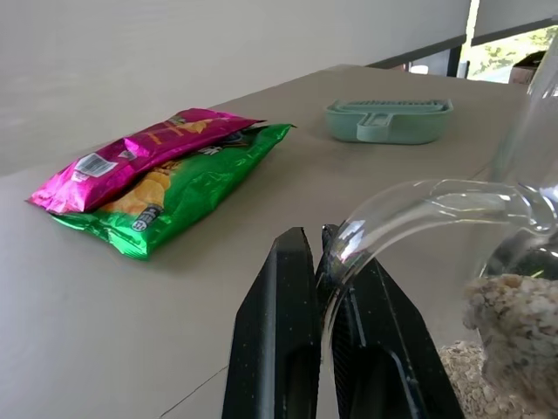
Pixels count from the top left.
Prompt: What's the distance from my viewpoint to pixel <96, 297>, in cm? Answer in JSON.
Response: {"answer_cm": 20.5}

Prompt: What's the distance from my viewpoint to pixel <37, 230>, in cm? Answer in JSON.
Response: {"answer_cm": 27.3}

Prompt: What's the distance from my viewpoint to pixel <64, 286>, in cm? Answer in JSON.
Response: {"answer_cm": 21.5}

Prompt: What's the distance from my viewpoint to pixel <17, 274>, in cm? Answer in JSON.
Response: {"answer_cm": 22.9}

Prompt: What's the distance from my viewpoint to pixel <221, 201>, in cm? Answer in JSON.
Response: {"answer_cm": 28.8}

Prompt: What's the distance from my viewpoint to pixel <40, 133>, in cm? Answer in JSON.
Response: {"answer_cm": 46.6}

